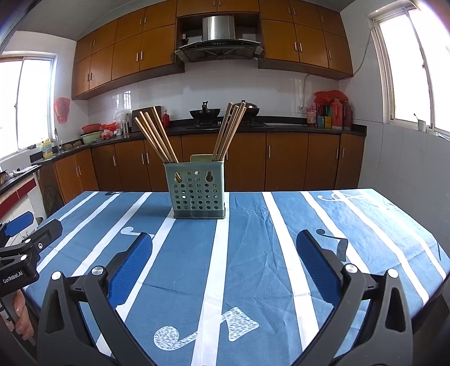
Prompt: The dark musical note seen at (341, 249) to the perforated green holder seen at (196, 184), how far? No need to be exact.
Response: About 14 in.

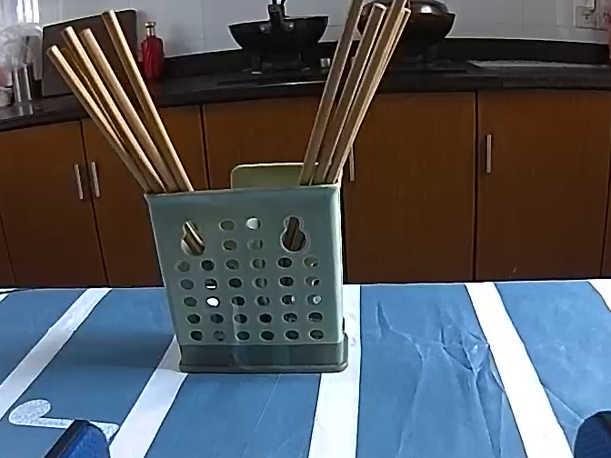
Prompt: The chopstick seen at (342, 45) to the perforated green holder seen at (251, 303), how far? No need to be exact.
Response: About 8 in.

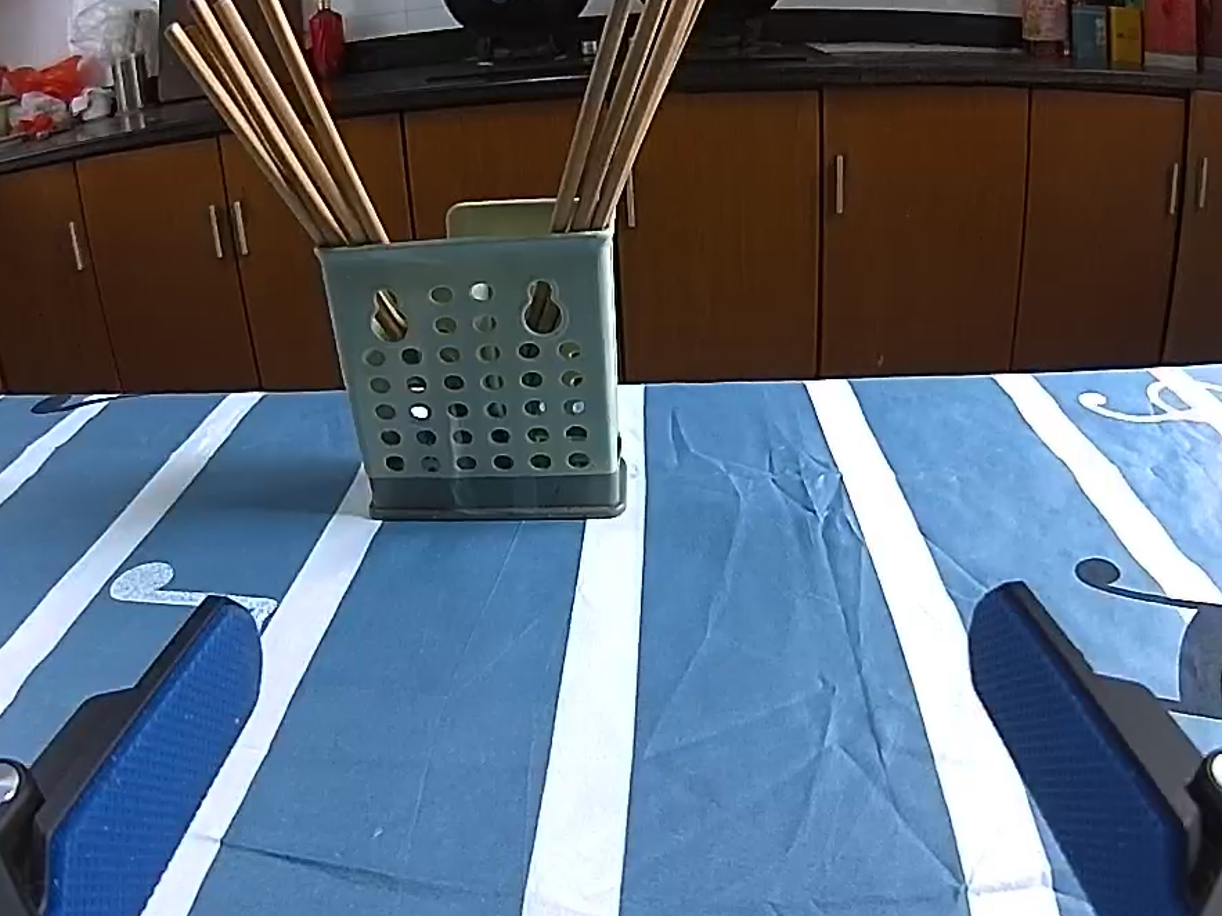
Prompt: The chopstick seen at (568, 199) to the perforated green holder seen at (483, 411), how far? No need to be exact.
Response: About 4 in.

